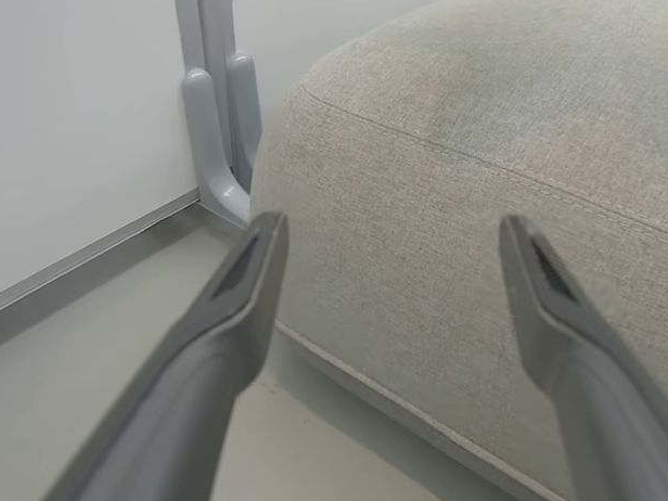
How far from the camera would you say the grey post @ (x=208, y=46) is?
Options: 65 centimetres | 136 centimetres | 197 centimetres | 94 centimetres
65 centimetres
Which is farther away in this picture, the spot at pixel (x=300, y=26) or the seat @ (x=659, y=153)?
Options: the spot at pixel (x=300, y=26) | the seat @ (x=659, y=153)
the spot at pixel (x=300, y=26)
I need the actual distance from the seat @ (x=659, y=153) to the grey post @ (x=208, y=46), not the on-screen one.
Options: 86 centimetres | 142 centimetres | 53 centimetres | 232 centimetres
53 centimetres
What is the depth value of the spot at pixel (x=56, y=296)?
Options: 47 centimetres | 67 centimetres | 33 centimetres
67 centimetres
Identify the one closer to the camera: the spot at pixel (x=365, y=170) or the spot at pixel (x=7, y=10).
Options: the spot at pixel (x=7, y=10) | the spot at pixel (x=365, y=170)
the spot at pixel (x=365, y=170)
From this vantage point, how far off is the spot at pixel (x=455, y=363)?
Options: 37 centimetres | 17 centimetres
37 centimetres
